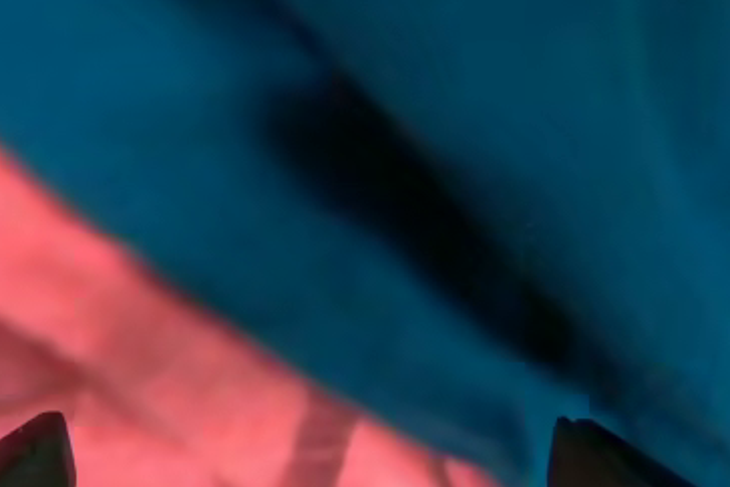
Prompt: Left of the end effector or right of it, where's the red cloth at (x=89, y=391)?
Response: left

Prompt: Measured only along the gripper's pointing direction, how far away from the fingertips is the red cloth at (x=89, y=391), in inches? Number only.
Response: 0.5

